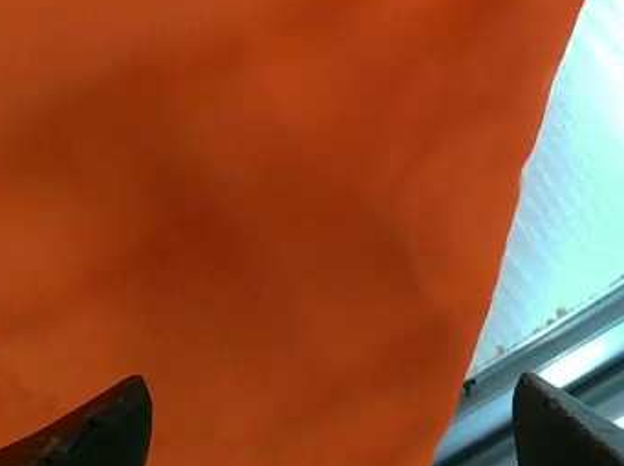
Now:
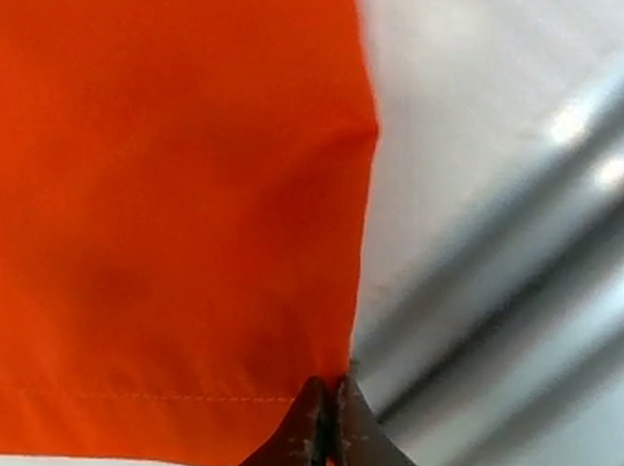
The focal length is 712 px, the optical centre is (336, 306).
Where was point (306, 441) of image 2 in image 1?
on the gripper
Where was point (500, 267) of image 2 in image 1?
out of view
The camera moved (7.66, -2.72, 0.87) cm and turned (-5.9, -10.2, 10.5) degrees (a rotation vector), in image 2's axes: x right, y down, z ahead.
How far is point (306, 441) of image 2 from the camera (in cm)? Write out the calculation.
In image 1: it moves with the camera, so can't triangulate
Estimated depth ~ 10.5 cm
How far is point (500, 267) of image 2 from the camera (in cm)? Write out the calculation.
In image 1: out of view, so can't triangulate
Estimated depth ~ 15.6 cm
